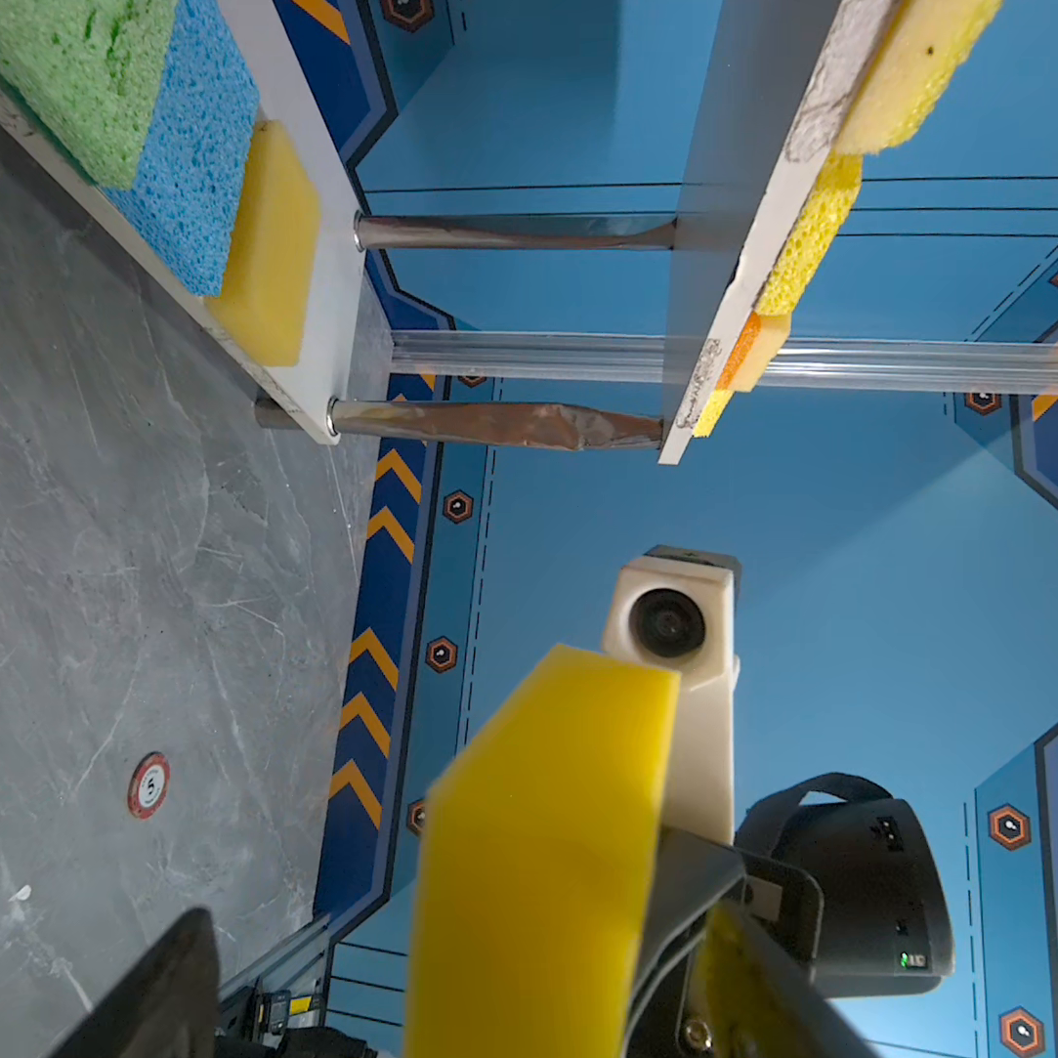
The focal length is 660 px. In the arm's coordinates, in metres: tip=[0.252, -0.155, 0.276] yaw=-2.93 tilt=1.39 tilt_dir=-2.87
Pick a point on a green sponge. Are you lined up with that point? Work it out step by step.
Green sponge: at (80, 49)
Where the gripper would land if it went straight down: left of the picture
Error right in the picture ≈ 0.199 m
Error up in the picture ≈ 0.153 m
Picture right, in the arm's axes = (cos(yaw), sin(yaw)) = (cos(-2.93), sin(-2.93)) = (-0.978, -0.210)
Picture up, in the arm's axes = (-sin(yaw), cos(yaw)) = (0.210, -0.978)
Move = error right × picture right + error up × picture up = 0.199 × (-0.978, -0.210) + 0.153 × (0.210, -0.978) = (-0.162, -0.191) m
New position = tip + move = (0.252, -0.155) + (-0.162, -0.191) = (0.090, -0.346) m
Distance to move = √((-0.162)² + (-0.191)²) = 0.250 m
Lined up (within 0.02 m)? 0.250 ≥ 0.02, so no
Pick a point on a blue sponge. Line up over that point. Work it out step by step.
Blue sponge: at (178, 203)
Where the gripper would land if it went straight down: left of the picture
Error right in the picture ≈ 0.253 m
Error up in the picture ≈ 0.109 m
Picture right, in the arm's axes = (cos(yaw), sin(yaw)) = (cos(-2.93), sin(-2.93)) = (-0.978, -0.210)
Picture up, in the arm's axes = (-sin(yaw), cos(yaw)) = (0.210, -0.978)
Move = error right × picture right + error up × picture up = 0.253 × (-0.978, -0.210) + 0.109 × (0.210, -0.978) = (-0.225, -0.160) m
New position = tip + move = (0.252, -0.155) + (-0.225, -0.160) = (0.027, -0.315) m
Distance to move = √((-0.225)² + (-0.160)²) = 0.276 m
Already lined up (within 0.02 m)? 0.276 ≥ 0.02, so no
